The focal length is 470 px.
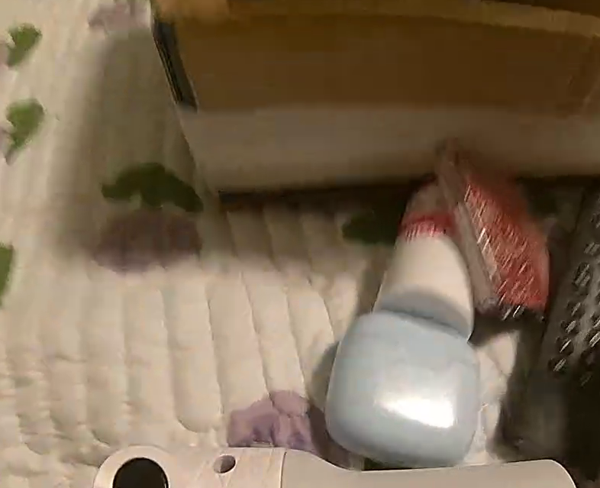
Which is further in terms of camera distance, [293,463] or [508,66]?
[508,66]

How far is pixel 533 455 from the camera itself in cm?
13.0

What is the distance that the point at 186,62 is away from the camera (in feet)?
0.433

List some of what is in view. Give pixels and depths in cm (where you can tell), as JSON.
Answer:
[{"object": "red band", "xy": [428, 224]}, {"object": "pale blue rounded earbud case", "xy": [403, 382], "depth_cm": 12.9}]

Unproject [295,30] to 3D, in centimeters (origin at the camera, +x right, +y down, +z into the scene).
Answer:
(-0.2, -6.2, 12.5)

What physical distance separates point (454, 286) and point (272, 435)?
2.95 inches

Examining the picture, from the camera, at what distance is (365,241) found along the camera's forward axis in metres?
0.192

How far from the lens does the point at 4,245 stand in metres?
0.174

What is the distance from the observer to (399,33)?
0.126 m

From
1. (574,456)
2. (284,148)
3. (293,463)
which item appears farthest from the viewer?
(284,148)

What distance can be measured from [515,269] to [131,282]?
0.139 metres

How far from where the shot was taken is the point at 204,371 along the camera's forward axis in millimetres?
143

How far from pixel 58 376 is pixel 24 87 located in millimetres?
199

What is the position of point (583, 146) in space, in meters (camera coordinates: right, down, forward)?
(0.119, -0.048, 0.173)

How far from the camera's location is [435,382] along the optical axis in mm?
130

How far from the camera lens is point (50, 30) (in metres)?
0.275

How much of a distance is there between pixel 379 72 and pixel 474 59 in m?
0.031

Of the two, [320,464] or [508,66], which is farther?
[508,66]
